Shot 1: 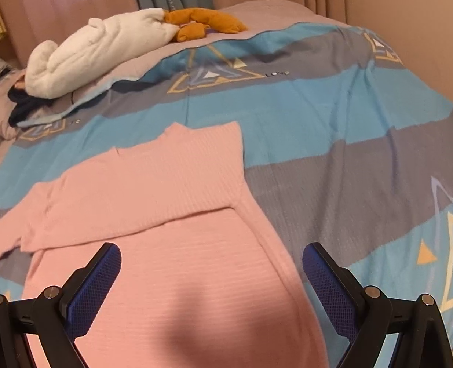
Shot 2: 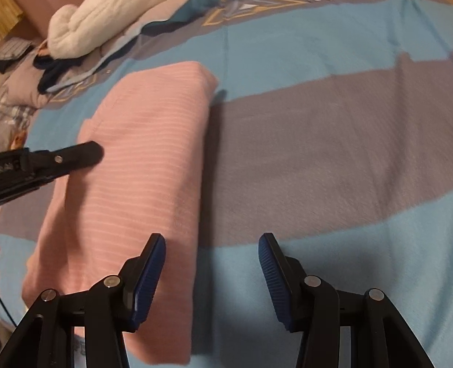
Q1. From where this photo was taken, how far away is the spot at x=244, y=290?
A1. approximately 14.3 cm

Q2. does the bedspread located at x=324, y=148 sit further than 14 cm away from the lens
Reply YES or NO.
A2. YES

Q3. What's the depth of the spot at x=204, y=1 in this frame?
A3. approximately 43.2 cm

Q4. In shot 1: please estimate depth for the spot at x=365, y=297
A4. approximately 6.5 cm

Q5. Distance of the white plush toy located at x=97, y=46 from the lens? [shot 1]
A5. approximately 50.0 cm

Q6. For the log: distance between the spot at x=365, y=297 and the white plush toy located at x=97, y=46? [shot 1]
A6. approximately 76.0 cm

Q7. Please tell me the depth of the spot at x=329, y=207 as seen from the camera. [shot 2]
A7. approximately 15.2 cm

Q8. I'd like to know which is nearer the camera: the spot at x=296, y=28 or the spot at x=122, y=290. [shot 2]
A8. the spot at x=122, y=290

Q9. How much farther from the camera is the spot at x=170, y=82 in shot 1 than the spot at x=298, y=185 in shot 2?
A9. 38.2 cm

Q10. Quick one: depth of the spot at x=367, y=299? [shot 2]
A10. approximately 6.4 cm

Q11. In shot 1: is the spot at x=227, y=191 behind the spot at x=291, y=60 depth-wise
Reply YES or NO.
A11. NO

